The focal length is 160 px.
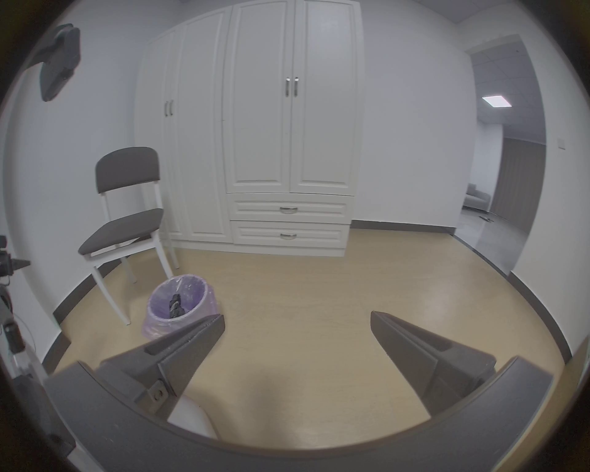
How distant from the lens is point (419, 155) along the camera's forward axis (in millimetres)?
1216

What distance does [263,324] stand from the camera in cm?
64.1

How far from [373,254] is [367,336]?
28.58 inches

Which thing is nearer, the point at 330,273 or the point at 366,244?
the point at 330,273

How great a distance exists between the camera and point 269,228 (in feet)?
3.41

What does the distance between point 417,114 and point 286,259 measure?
179.3cm

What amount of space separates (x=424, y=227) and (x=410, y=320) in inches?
56.05

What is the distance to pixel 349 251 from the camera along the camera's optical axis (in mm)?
1200

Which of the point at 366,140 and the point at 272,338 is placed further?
the point at 366,140

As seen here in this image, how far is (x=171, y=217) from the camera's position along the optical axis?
1033mm

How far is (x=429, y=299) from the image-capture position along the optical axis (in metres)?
0.72

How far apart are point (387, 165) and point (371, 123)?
0.41m

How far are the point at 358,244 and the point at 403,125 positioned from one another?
120.6 cm

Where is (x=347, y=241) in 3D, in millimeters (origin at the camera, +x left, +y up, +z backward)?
(-459, -47, -1345)

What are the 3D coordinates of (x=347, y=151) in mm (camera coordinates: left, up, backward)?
(-294, 474, -804)

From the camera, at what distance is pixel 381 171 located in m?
1.33

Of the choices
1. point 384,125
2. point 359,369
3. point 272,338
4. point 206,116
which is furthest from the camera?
point 384,125

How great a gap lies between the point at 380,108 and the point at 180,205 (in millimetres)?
1841

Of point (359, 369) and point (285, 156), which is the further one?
point (285, 156)

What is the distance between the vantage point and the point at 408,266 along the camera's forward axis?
39.80 inches

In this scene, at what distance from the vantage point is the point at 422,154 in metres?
1.21

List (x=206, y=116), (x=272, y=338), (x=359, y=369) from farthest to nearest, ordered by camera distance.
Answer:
1. (x=206, y=116)
2. (x=272, y=338)
3. (x=359, y=369)

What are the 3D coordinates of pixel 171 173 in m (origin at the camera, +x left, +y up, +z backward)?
(0.853, 0.430, -0.884)
